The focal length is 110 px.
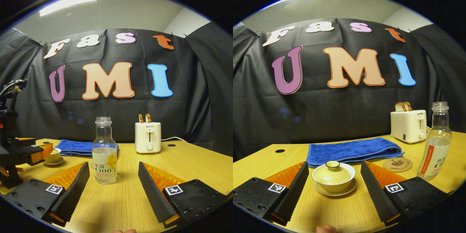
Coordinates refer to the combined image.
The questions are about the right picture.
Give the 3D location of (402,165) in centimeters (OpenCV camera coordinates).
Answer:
(15.8, 15.8, 24.2)

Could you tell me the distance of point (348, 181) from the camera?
0.479 ft

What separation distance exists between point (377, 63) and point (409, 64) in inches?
12.39

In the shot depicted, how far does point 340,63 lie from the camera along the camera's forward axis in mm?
530

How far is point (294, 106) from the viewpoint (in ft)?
1.779

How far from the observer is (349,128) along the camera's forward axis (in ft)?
1.975

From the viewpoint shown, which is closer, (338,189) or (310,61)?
(338,189)

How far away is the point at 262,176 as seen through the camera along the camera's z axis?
0.165 metres

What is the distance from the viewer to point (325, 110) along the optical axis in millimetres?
568

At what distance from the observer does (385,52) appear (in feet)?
1.952

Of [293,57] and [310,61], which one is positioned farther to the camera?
[310,61]

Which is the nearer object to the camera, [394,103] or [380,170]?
[380,170]

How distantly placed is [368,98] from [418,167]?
1.561 ft

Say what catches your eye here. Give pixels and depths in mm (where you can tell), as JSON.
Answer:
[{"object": "toaster", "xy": [408, 125], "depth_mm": 411}, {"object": "small knob", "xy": [332, 164], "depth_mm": 172}, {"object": "blue towel", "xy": [353, 150], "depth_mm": 356}, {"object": "coaster", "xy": [397, 164], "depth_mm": 254}, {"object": "teacup", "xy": [333, 180], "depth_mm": 146}, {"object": "tabletop", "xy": [335, 213]}]

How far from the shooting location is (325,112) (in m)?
0.570

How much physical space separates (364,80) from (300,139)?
55.7 centimetres

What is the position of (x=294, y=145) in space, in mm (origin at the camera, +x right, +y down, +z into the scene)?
(-324, 197, 534)

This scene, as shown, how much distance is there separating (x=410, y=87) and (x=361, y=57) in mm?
414
